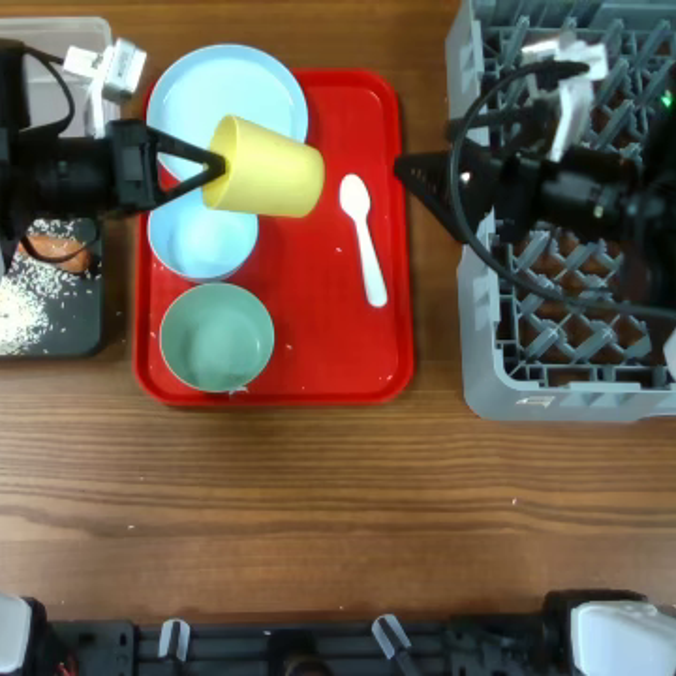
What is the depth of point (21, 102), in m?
0.616
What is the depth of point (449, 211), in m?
0.599
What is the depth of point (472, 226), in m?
0.581
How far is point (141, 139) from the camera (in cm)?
64.2
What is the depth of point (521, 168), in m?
0.566
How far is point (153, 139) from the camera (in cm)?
67.1
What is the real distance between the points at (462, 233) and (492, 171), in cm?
5.0
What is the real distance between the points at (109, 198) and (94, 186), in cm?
1.7
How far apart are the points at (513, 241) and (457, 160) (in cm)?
7.0
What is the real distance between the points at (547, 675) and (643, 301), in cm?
37.6
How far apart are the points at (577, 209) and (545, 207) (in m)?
0.022
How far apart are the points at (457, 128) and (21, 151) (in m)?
0.338
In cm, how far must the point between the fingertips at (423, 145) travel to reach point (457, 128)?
4.8
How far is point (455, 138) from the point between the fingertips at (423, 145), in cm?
4.8
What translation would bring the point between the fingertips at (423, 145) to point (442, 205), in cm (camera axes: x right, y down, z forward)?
0.3, 5.4, -5.2
